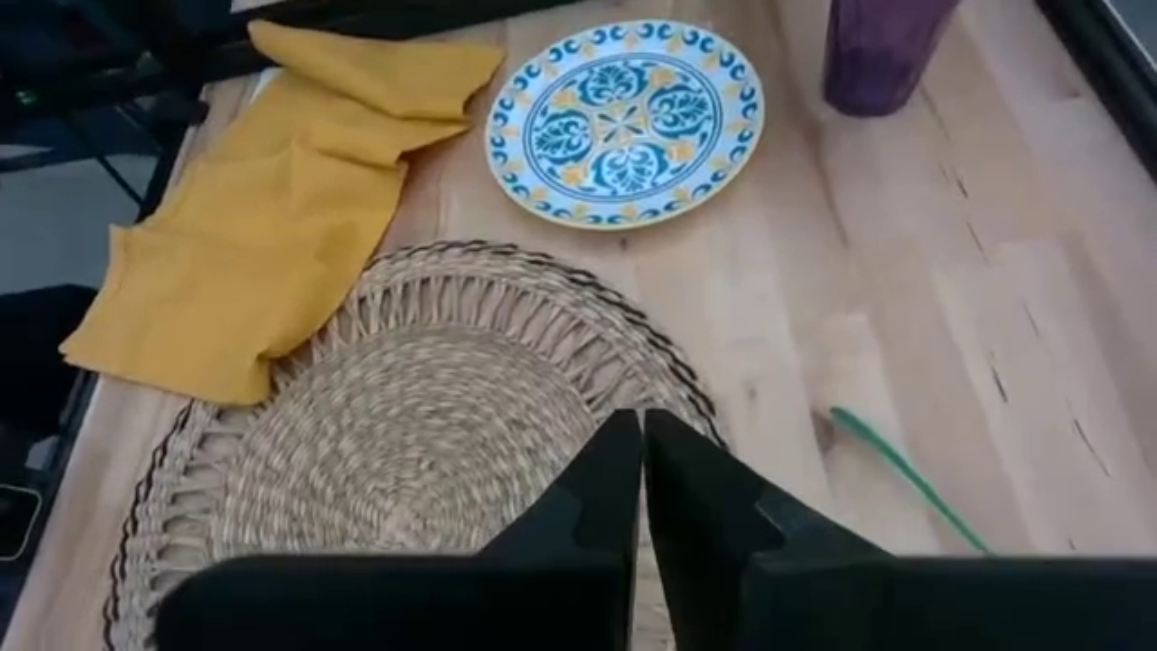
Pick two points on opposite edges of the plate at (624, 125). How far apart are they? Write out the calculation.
Physical size: about 20.4 cm
Edge pixels: (487, 145), (763, 105)
Size in pixels = sqrt((763 - 487)^2 + (145 - 105)^2) = 279 px
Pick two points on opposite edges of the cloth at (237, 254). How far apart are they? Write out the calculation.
Physical size: about 34.9 cm
Edge pixels: (149, 385), (382, 42)
Size in pixels = sqrt((382 - 149)^2 + (385 - 42)^2) = 415 px
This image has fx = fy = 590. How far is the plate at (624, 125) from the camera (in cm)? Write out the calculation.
Distance = focal length * physical size / size in pixels = 590 * 20.4 / 279 = 43.1 cm
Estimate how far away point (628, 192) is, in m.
0.413
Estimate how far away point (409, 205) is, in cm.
45.3
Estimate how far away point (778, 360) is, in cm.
34.4
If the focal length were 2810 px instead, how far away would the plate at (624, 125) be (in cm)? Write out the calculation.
Distance = focal length * physical size / size in pixels = 2810 * 20.4 / 279 = 205.5 cm
